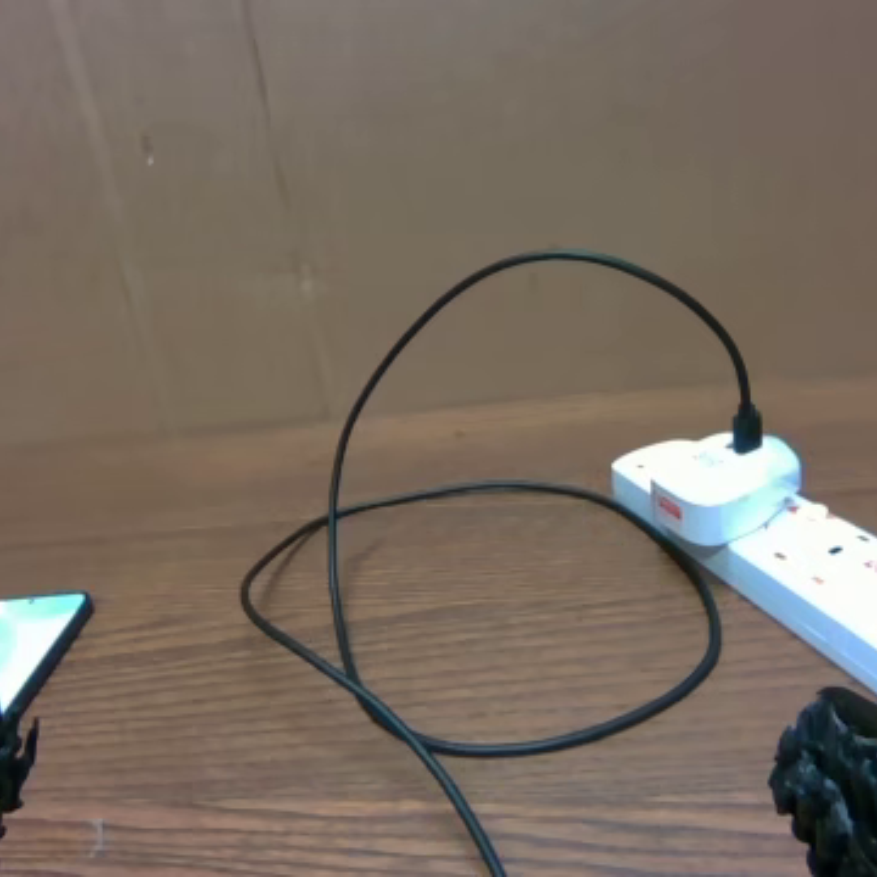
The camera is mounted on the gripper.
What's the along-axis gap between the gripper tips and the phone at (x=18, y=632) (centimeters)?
Roughly 27.7 cm.
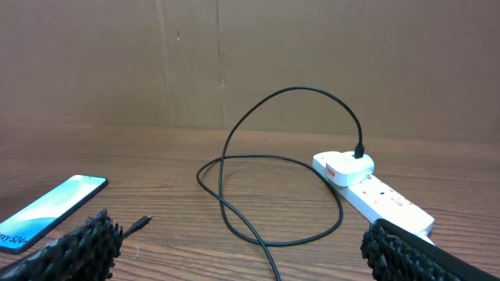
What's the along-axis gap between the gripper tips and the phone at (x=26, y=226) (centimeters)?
Roughly 18.9 cm.
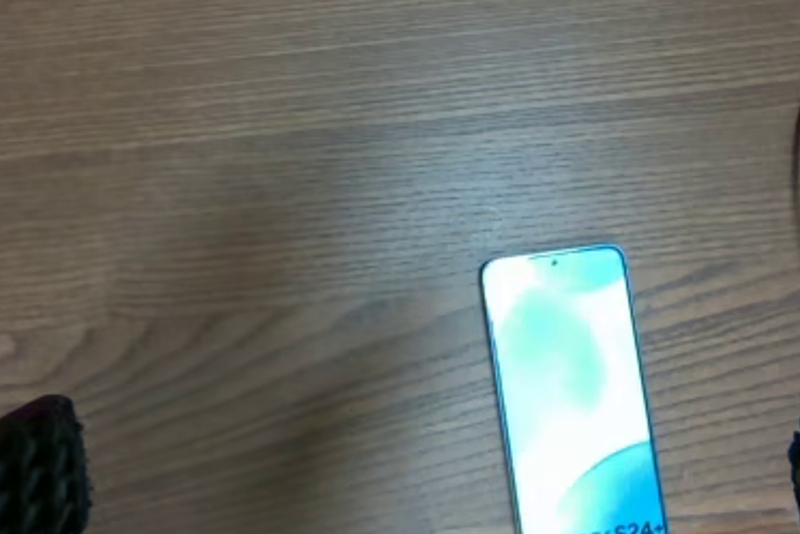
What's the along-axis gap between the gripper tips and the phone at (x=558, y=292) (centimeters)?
Roughly 22.7 cm.
